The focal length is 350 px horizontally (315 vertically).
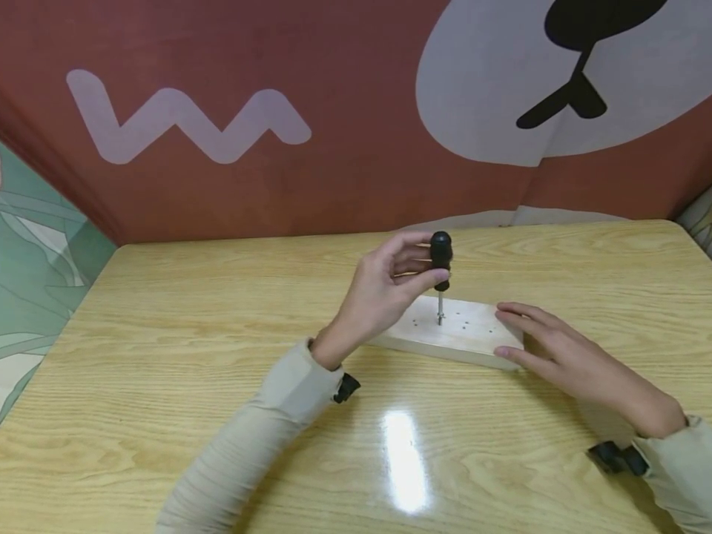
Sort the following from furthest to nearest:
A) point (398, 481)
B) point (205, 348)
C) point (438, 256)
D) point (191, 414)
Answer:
1. point (205, 348)
2. point (191, 414)
3. point (398, 481)
4. point (438, 256)

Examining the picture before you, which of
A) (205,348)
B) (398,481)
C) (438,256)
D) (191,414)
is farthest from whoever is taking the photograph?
(205,348)

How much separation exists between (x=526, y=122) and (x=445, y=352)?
0.33m

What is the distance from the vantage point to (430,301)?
1.573ft

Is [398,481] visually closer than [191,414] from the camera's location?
Yes

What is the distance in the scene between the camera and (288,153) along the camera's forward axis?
465mm

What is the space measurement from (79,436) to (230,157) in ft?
1.50

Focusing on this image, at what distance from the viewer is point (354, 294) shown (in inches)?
13.00

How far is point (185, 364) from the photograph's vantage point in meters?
0.49

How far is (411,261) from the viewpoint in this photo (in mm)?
369

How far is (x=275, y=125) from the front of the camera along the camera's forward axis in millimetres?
419

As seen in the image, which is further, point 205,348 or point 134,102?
point 205,348

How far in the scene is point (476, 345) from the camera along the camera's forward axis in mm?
436

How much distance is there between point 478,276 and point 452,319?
12.7 centimetres

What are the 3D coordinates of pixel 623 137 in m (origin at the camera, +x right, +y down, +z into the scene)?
(0.324, -0.174, 0.450)

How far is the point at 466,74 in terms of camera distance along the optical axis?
0.37 meters

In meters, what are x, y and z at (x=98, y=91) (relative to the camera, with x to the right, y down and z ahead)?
(-0.298, -0.226, 0.387)

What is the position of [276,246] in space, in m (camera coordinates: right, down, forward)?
(-0.148, -0.042, 0.642)

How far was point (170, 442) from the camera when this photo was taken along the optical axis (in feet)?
1.37

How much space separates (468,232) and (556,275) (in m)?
0.16

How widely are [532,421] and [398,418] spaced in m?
0.15

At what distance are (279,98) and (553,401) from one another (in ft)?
1.64

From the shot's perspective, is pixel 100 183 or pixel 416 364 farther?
pixel 100 183
